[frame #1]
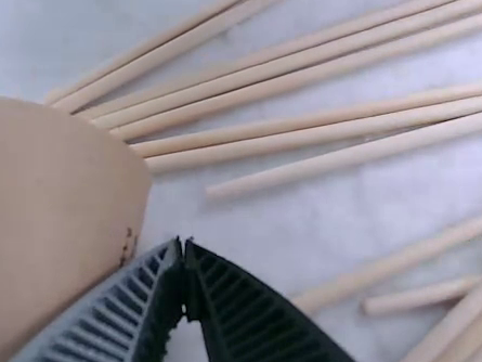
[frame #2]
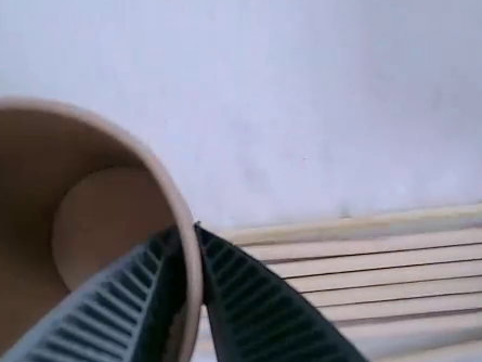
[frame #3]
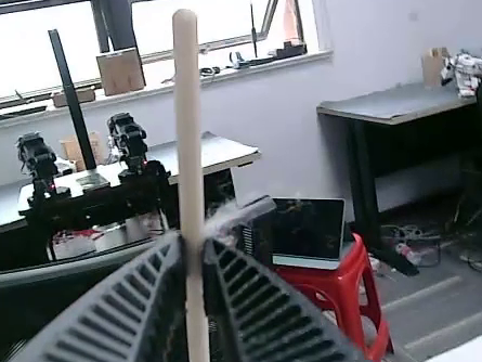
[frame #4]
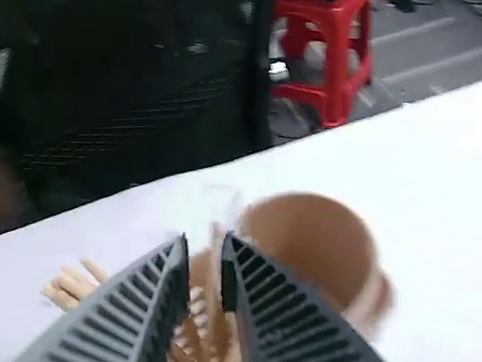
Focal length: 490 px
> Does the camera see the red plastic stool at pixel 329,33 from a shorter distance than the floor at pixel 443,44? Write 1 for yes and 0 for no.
1
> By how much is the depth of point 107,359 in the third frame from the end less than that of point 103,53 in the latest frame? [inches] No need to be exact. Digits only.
22
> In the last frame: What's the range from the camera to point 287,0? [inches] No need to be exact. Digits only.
56
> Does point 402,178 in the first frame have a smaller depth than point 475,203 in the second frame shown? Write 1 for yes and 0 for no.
1
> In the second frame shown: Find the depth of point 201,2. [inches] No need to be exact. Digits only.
8
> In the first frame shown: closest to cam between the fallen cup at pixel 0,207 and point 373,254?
fallen cup at pixel 0,207
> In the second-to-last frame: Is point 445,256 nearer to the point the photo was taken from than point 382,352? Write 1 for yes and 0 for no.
0
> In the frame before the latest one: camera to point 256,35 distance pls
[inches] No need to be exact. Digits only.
95
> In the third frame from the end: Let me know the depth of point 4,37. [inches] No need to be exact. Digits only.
8
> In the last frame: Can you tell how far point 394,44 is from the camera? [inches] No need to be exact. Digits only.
76
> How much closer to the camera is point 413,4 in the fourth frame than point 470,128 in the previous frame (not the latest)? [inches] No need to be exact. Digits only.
19
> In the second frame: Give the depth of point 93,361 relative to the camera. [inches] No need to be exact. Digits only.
3
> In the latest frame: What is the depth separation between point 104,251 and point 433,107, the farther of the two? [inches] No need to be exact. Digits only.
4
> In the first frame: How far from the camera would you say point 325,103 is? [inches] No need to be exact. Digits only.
7
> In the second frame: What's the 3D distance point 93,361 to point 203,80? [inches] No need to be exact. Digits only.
6
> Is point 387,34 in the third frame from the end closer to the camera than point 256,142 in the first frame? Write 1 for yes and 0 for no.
0
